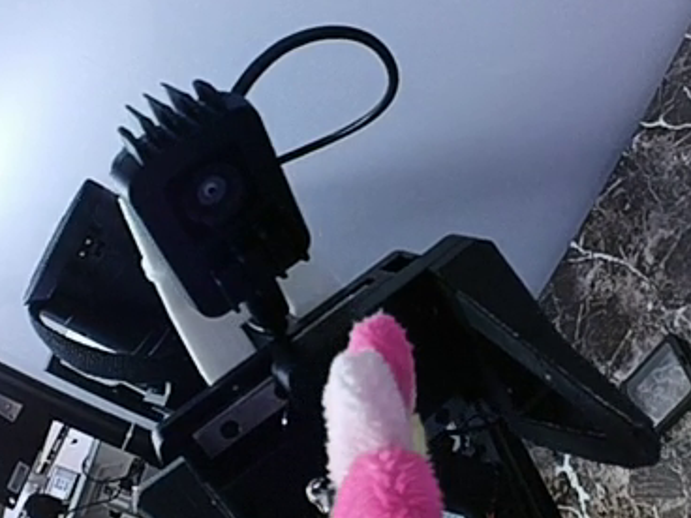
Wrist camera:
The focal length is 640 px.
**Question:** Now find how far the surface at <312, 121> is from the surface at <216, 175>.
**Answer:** Somewhere around 55.8cm.

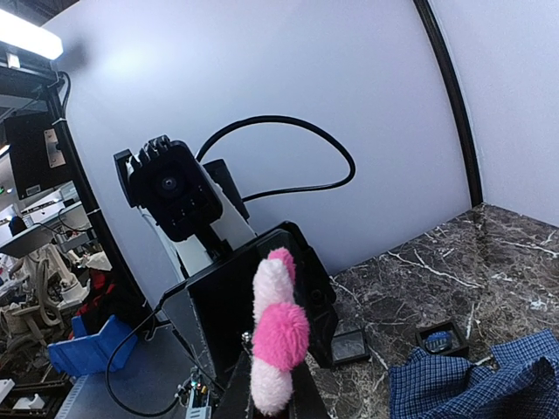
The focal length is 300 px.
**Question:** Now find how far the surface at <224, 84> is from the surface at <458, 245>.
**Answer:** Somewhere around 66.2cm.

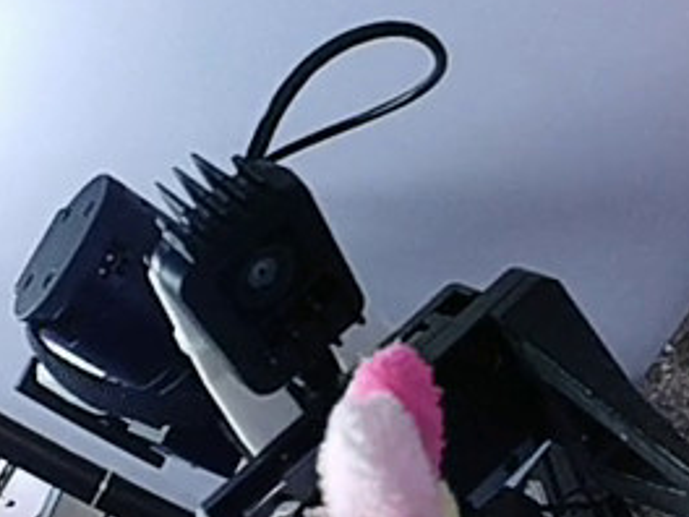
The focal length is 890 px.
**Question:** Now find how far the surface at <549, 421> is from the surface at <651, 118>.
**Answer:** Somewhere around 53.0cm.

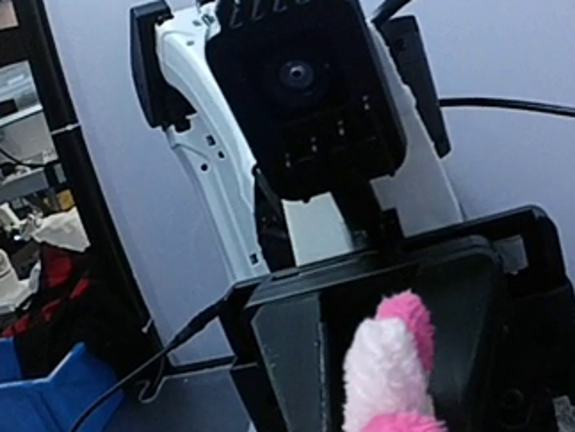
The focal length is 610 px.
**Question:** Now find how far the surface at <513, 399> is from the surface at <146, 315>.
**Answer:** Somewhere around 71.7cm.

